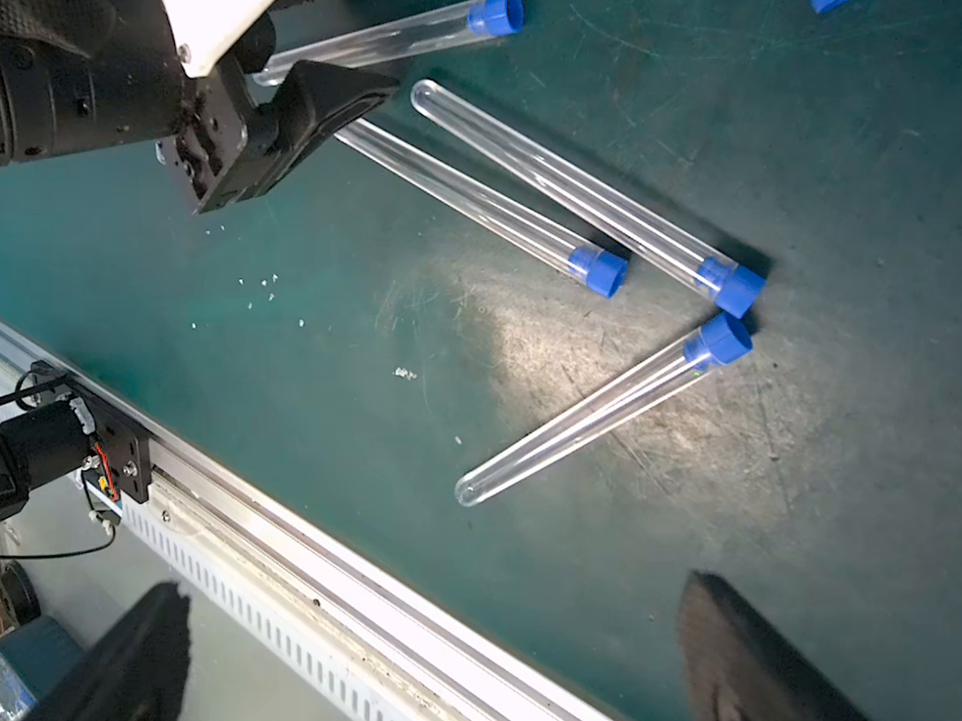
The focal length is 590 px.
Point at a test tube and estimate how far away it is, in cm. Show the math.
Location: (660, 241)
Edges: (411, 91), (754, 300)
Apparent span = √((754 − 411)² + (300 − 91)²) = 402 px
Physical span ≈ 16.3 cm
Distance from the camera = focal length × physical span / apparent span = 590 × 16.3 / 402 = 23.9 cm
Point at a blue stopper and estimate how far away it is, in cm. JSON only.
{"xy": [501, 13], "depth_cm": 23.2}
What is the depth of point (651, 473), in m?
0.249
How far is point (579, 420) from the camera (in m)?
0.259
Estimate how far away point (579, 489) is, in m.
0.271
